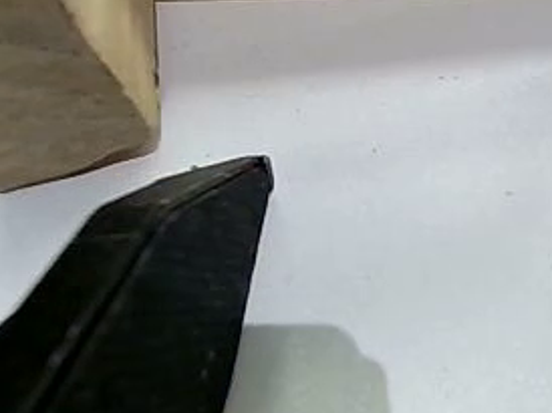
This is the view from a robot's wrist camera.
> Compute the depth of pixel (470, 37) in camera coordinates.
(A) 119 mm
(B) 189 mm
(A) 119 mm
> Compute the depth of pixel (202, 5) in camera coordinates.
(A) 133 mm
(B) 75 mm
(A) 133 mm
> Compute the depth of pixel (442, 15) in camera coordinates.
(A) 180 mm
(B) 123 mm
(B) 123 mm
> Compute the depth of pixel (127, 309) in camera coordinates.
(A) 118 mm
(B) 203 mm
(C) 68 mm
(C) 68 mm
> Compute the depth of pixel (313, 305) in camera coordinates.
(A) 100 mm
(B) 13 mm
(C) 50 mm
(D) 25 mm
(A) 100 mm
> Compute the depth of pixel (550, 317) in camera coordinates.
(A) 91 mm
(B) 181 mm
(A) 91 mm
